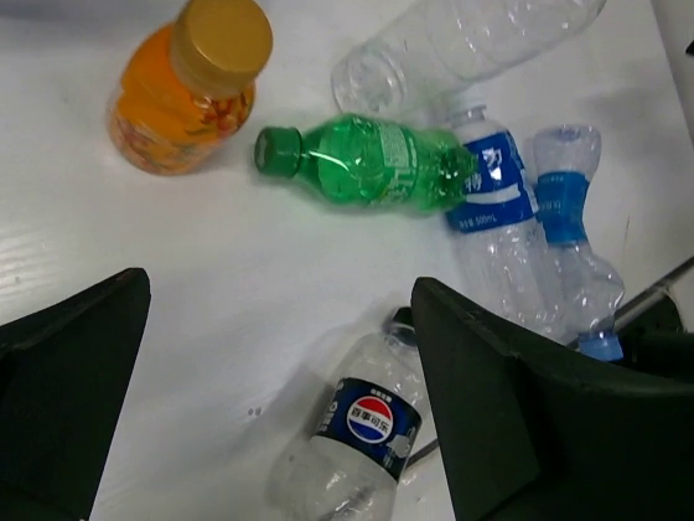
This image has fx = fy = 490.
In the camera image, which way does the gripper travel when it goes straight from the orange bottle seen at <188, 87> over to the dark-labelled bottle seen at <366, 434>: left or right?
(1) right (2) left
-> 1
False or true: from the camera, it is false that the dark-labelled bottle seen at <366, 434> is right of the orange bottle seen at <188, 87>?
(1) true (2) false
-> 2
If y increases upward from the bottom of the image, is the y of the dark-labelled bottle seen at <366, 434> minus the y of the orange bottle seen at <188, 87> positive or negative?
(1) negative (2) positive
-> 1
